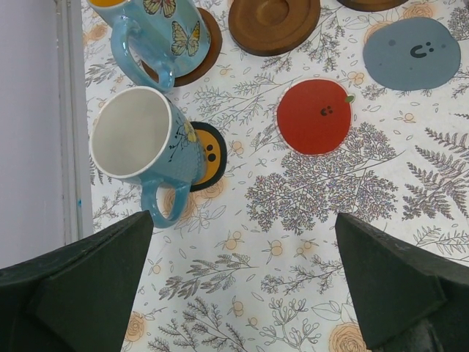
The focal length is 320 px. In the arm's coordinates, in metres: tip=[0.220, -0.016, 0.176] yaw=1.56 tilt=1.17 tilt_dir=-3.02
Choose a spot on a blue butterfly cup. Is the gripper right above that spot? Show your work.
Blue butterfly cup: at (160, 26)
Where the gripper would land: (295, 244)
Error right in the picture ≈ -0.108 m
Error up in the picture ≈ 0.201 m
Picture right, in the arm's axes = (cos(yaw), sin(yaw)) = (cos(1.56), sin(1.56)) = (0.011, 1.000)
Picture up, in the arm's axes = (-sin(yaw), cos(yaw)) = (-1.000, 0.011)
Move = error right × picture right + error up × picture up = -0.108 × (0.011, 1.000) + 0.201 × (-1.000, 0.011) = (-0.202, -0.106) m
Goal = tip + move = (0.220, -0.016) + (-0.202, -0.106) = (0.018, -0.122) m
Distance to move = √((-0.202)² + (-0.106)²) = 0.228 m
Lined up (within 0.02 m)? 0.228 ≥ 0.02, so no
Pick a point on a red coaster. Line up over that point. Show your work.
Red coaster: at (315, 106)
Where the gripper would land: (295, 244)
Error right in the picture ≈ 0.026 m
Error up in the picture ≈ 0.141 m
Picture right, in the arm's axes = (cos(yaw), sin(yaw)) = (cos(1.56), sin(1.56)) = (0.011, 1.000)
Picture up, in the arm's axes = (-sin(yaw), cos(yaw)) = (-1.000, 0.011)
Move = error right × picture right + error up × picture up = 0.026 × (0.011, 1.000) + 0.141 × (-1.000, 0.011) = (-0.141, 0.028) m
Goal = tip + move = (0.220, -0.016) + (-0.141, 0.028) = (0.079, 0.012) m
Distance to move = √((-0.141)² + 0.028²) = 0.144 m
Already lined up (within 0.02 m)? 0.144 ≥ 0.02, so no
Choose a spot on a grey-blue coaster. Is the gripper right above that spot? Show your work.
Grey-blue coaster: at (412, 51)
Where the gripper would land: (295, 244)
Error right in the picture ≈ 0.127 m
Error up in the picture ≈ 0.187 m
Picture right, in the arm's axes = (cos(yaw), sin(yaw)) = (cos(1.56), sin(1.56)) = (0.011, 1.000)
Picture up, in the arm's axes = (-sin(yaw), cos(yaw)) = (-1.000, 0.011)
Move = error right × picture right + error up × picture up = 0.127 × (0.011, 1.000) + 0.187 × (-1.000, 0.011) = (-0.186, 0.129) m
Goal = tip + move = (0.220, -0.016) + (-0.186, 0.129) = (0.034, 0.113) m
Distance to move = √((-0.186)² + 0.129²) = 0.226 m
Lined up (within 0.02 m)? 0.226 ≥ 0.02, so no
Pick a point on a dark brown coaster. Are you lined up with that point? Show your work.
Dark brown coaster: at (272, 25)
Where the gripper would land: (295, 244)
Error right in the picture ≈ -0.016 m
Error up in the picture ≈ 0.250 m
Picture right, in the arm's axes = (cos(yaw), sin(yaw)) = (cos(1.56), sin(1.56)) = (0.011, 1.000)
Picture up, in the arm's axes = (-sin(yaw), cos(yaw)) = (-1.000, 0.011)
Move = error right × picture right + error up × picture up = -0.016 × (0.011, 1.000) + 0.250 × (-1.000, 0.011) = (-0.250, -0.013) m
Goal = tip + move = (0.220, -0.016) + (-0.250, -0.013) = (-0.030, -0.029) m
Distance to move = √((-0.250)² + (-0.013)²) = 0.250 m
Lined up (within 0.02 m)? 0.250 ≥ 0.02, so no
